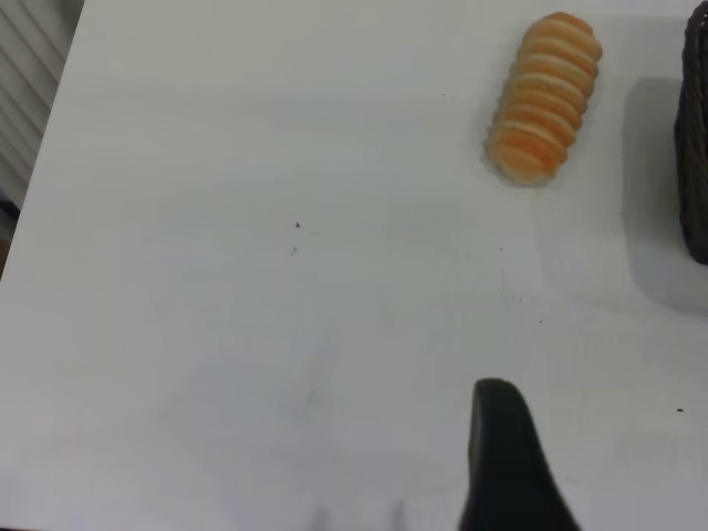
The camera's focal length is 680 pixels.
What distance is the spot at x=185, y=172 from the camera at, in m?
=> Roughly 0.539 m.
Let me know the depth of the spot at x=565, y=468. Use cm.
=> Its depth is about 45.2 cm.
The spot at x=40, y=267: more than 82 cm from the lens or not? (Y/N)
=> N.
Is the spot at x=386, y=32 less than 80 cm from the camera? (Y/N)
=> Y.
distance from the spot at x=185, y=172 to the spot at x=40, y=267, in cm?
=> Approximately 12.9 cm.
